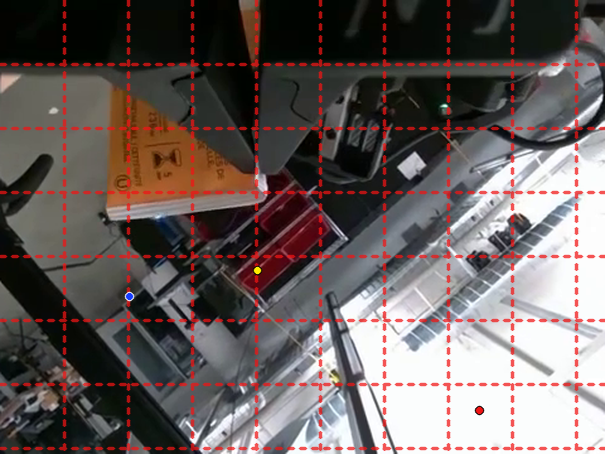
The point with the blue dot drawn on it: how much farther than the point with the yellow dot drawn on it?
About 1.17 m.
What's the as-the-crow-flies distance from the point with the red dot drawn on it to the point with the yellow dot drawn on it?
approx 2.41 m
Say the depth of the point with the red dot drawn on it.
Roughly 2.68 m from the viewpoint.
